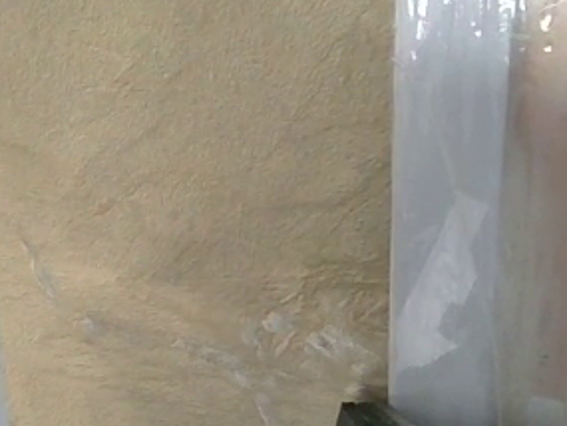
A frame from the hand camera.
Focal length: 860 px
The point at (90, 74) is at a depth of 15.9 cm.
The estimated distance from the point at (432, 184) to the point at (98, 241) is 7.1 cm.
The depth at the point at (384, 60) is 13.0 cm.
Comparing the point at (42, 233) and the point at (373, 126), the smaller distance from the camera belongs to the point at (373, 126).
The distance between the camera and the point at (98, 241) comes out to 17.0 cm.
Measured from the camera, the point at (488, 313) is 13.2 cm away.
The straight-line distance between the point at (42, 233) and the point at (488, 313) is 9.4 cm.
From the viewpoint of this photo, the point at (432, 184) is 13.2 cm away.
